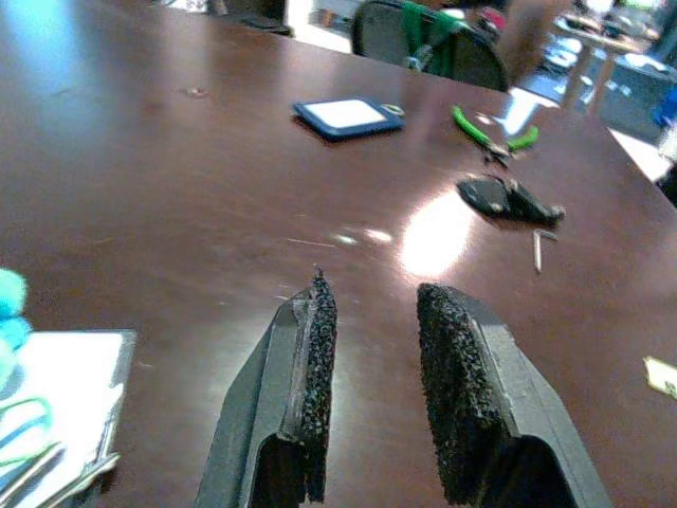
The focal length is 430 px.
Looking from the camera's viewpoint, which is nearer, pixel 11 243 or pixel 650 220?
pixel 11 243

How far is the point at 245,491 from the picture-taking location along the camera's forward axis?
2.37 inches

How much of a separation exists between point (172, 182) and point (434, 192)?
0.229 metres

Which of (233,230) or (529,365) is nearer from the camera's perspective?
(529,365)

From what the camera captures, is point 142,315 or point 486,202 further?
point 486,202

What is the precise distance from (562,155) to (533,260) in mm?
307

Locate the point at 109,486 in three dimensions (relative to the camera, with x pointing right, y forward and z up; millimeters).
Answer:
(-82, 152, -84)

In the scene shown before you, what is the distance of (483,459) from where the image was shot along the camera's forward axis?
0.231ft

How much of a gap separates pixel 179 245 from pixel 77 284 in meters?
0.061

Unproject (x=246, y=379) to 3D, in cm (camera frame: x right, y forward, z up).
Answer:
(-1.6, 7.4, -2.3)

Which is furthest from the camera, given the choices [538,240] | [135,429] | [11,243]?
[538,240]

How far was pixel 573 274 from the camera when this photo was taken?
333 mm

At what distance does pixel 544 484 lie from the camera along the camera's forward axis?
0.063 m

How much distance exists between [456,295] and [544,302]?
23.6cm

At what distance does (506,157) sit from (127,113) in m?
0.420

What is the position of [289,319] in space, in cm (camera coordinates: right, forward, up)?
(-1.0, 8.6, -1.4)

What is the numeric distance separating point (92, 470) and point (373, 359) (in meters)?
0.128

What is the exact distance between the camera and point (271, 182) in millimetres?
355

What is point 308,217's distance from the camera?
1.060 feet

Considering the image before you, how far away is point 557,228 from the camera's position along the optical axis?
39.2 centimetres

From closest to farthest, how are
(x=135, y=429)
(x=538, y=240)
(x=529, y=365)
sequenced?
1. (x=529, y=365)
2. (x=135, y=429)
3. (x=538, y=240)

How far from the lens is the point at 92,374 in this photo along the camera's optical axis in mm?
184

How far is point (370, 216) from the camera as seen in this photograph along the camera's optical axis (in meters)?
0.343
